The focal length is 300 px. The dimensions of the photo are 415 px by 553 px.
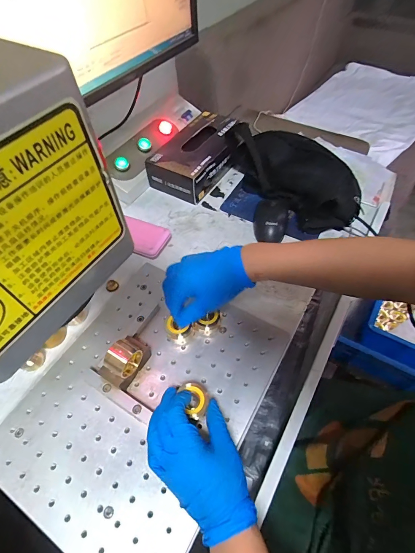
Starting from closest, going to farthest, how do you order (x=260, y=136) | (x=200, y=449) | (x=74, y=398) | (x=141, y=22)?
1. (x=200, y=449)
2. (x=74, y=398)
3. (x=141, y=22)
4. (x=260, y=136)

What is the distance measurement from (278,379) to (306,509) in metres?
0.172

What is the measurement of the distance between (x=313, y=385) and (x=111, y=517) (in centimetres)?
30.6

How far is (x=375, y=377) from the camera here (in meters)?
0.679

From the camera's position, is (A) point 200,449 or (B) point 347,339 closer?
(A) point 200,449

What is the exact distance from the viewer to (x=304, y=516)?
0.408 meters

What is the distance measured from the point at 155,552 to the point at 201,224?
473mm

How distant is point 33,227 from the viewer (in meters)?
0.111

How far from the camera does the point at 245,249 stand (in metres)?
0.355

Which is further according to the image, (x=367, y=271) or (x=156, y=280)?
(x=156, y=280)

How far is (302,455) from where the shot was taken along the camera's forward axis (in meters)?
0.457

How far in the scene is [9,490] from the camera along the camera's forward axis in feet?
1.118

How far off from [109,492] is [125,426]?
0.067 m

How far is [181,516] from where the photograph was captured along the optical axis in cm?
32.1

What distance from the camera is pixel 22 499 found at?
33.4 centimetres

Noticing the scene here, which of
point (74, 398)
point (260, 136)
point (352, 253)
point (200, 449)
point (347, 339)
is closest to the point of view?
point (200, 449)

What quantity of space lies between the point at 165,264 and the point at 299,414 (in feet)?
1.023

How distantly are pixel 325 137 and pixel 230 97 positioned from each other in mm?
791

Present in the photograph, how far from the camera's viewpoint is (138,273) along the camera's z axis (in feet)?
1.684

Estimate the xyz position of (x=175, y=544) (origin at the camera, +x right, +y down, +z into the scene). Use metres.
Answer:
(-0.033, 0.276, 0.308)

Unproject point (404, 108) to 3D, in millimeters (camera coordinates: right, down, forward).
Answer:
(867, -739, 1318)

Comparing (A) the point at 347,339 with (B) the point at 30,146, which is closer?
(B) the point at 30,146

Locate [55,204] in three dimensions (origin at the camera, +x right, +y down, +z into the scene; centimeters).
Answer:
(-5.8, -2.8, 11.4)
